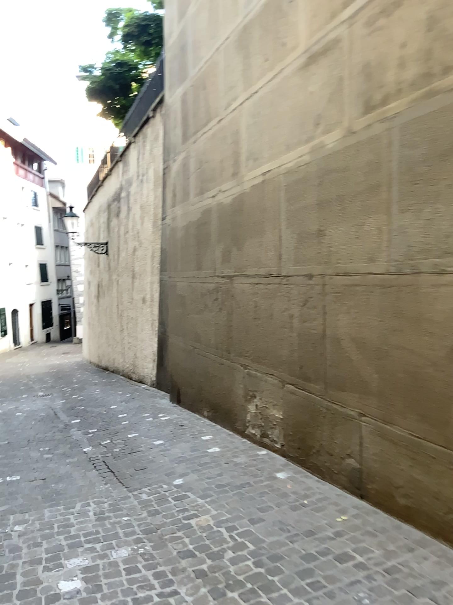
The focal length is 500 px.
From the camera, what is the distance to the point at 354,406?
3.31 metres

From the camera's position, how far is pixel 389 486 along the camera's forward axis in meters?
2.98

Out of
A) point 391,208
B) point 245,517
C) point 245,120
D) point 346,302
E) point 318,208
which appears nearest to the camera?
point 391,208

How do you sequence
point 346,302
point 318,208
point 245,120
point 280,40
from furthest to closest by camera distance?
point 245,120, point 280,40, point 318,208, point 346,302

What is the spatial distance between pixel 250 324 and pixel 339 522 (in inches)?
86.1

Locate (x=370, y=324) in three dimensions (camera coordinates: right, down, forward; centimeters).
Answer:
(90, 17, 311)

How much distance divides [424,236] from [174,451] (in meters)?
3.05

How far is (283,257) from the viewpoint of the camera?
4.11 m

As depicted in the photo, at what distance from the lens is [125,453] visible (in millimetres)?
4672

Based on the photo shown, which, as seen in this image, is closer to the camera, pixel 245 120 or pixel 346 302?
pixel 346 302

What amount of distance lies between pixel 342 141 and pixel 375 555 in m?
2.45

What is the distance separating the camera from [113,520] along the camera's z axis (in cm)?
326

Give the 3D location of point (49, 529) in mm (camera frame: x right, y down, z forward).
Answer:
(-1111, 1472, 3164)

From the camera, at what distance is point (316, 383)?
12.3 feet

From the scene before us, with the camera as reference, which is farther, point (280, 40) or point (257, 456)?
point (257, 456)

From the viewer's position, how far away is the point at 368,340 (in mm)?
3139

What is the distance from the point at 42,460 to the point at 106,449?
1.91 feet

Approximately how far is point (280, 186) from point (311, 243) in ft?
2.18

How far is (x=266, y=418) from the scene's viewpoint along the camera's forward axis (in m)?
4.56

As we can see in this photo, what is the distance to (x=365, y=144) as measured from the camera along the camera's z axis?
3076mm

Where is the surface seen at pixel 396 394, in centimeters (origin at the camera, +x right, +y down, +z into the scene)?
(100, 58, 292)

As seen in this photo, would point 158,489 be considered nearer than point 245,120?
Yes

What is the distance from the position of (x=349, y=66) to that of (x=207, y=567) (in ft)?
10.0
